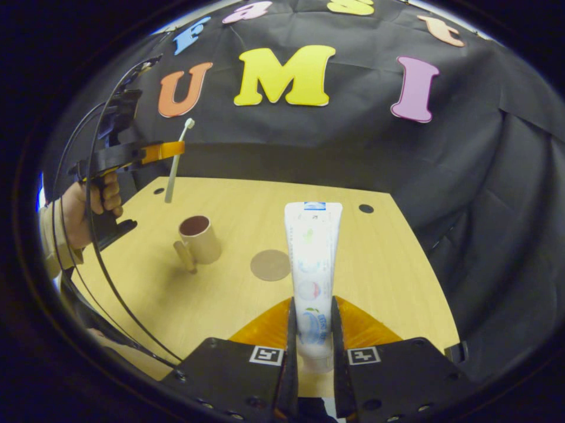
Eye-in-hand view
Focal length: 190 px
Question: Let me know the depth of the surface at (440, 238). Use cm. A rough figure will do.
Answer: 71 cm.

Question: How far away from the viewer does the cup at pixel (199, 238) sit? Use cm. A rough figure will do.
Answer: 35 cm.

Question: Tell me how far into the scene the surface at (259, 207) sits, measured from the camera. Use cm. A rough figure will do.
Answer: 60 cm.

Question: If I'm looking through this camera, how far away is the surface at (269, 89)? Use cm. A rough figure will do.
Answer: 54 cm.

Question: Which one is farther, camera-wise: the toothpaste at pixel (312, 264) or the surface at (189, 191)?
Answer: The surface at (189, 191).

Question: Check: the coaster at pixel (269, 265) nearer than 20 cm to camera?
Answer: No.

